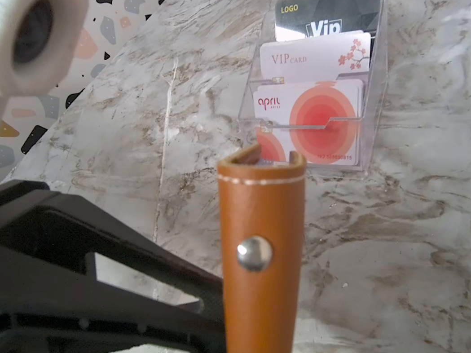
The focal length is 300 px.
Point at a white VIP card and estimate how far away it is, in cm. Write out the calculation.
Position in the image: (315, 59)
Edges: (261, 66), (370, 52)
Size in pixels = sqrt((370 - 261)^2 + (66 - 52)^2) = 110 px
Physical size: about 8.8 cm
Depth = focal length * physical size / size in pixels = 300 * 8.8 / 110 = 24.0 cm
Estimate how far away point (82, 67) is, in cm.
54.1
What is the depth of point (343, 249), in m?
0.22
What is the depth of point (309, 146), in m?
0.24
